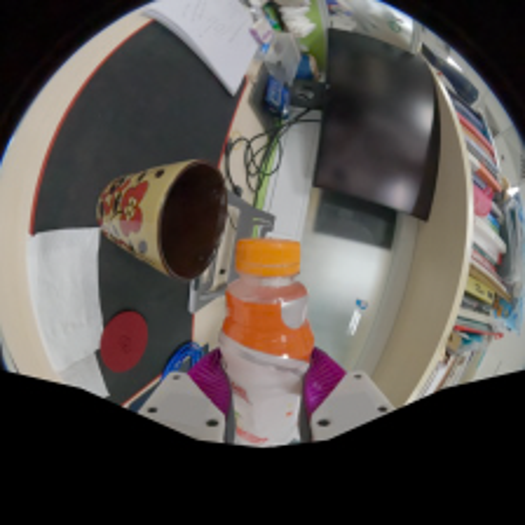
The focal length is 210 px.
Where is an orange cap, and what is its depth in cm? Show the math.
Position in the image: (266, 258)
Edge pixels: (237, 257), (298, 257)
Apparent span = 298 - 237 = 61 px
Real span ≈ 3.0 cm
Depth = focal length · real span / apparent span = 210 · 3.0 / 61 = 10.3 cm
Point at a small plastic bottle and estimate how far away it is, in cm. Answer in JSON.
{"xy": [266, 338], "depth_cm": 9.7}
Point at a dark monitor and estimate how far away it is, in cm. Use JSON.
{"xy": [380, 127], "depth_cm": 34.1}
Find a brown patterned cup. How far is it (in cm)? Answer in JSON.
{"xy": [172, 216], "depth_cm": 17.9}
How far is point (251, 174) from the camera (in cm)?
45.5
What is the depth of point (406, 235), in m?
0.454
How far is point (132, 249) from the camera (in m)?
0.119
